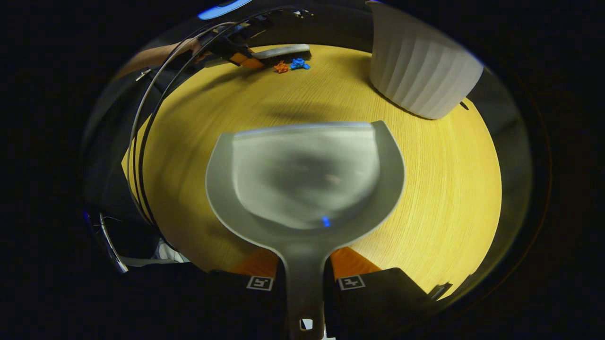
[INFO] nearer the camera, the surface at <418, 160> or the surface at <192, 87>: surface at <418, 160>
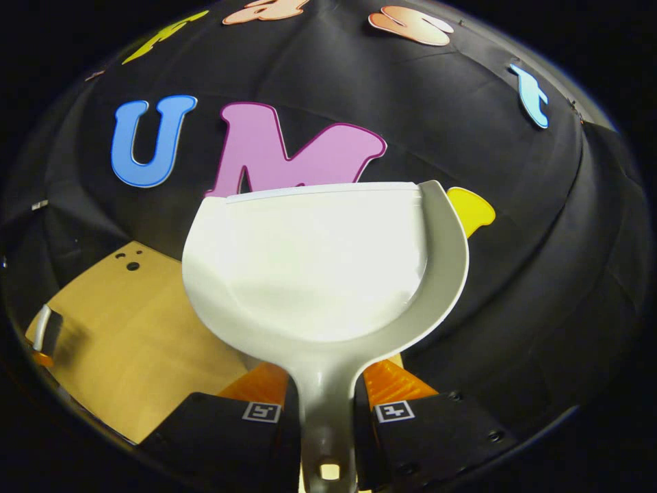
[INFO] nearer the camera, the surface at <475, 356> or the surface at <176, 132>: surface at <176, 132>
